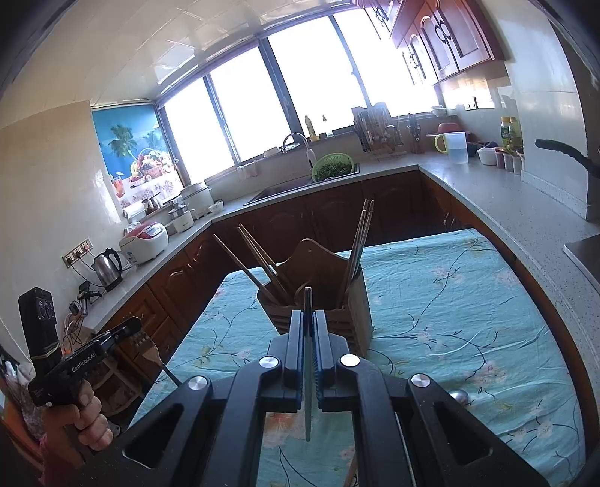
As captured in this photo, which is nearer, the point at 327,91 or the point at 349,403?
the point at 349,403

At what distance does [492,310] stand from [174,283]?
4.552 feet

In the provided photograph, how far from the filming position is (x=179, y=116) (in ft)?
6.10

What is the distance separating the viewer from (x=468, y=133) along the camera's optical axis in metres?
1.14

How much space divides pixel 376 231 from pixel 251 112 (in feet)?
5.08

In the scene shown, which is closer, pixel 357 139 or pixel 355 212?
pixel 355 212

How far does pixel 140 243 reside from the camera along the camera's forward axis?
1098 mm

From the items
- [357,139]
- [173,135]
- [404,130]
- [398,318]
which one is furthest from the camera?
[173,135]

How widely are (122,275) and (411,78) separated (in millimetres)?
2544

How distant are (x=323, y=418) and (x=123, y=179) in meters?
2.15

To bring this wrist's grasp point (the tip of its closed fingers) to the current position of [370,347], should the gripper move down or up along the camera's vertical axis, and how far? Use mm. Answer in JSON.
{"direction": "down", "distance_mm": 111}

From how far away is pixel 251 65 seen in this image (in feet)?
5.03

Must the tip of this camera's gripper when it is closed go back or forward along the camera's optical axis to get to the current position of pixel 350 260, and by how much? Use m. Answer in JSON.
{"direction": "forward", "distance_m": 0.164}

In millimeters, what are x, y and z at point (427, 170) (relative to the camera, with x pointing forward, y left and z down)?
(949, -594, -421)

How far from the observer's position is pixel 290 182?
185.5 cm

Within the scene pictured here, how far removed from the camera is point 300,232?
1.49 meters

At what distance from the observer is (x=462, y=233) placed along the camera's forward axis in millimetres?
512

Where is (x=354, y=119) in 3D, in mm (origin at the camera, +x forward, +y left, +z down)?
(1436, -358, -1000)

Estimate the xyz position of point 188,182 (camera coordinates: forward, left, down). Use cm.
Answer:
(219.6, 126.0, -81.5)

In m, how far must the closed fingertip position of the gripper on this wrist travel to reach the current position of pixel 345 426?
0.22

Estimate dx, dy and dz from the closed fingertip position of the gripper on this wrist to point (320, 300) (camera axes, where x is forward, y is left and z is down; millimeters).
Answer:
(198, -22, 26)

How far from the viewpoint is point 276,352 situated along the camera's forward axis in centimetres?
8.2

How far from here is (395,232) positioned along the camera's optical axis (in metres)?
1.36

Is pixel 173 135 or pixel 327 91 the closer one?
pixel 327 91

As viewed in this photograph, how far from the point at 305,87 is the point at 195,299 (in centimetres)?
187.2

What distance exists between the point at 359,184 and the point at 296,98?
3.618 feet

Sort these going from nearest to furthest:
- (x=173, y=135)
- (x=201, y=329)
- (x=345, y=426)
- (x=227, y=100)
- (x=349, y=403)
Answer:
(x=349, y=403) < (x=345, y=426) < (x=201, y=329) < (x=227, y=100) < (x=173, y=135)
